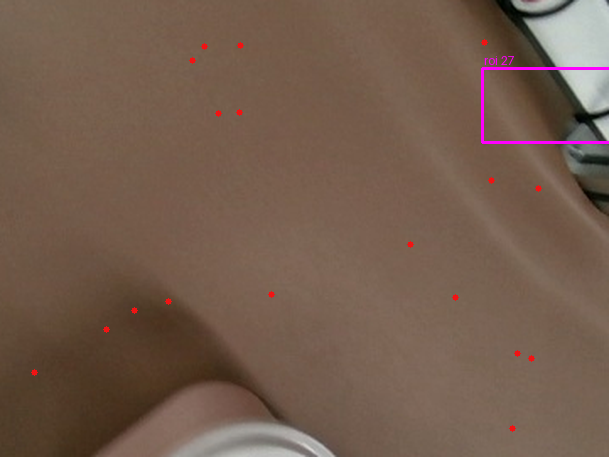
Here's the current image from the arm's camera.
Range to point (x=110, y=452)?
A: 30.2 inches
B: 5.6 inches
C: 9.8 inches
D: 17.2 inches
D
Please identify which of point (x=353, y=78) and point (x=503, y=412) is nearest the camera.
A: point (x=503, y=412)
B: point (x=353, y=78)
B
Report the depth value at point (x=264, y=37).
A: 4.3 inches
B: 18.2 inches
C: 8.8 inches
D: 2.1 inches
B
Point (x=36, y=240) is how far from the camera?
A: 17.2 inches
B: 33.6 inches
A
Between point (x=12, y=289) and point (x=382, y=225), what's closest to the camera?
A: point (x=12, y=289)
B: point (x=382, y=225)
A
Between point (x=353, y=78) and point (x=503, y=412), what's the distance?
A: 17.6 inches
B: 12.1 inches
B
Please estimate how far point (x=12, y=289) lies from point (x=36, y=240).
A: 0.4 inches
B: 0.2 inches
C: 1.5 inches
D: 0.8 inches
C
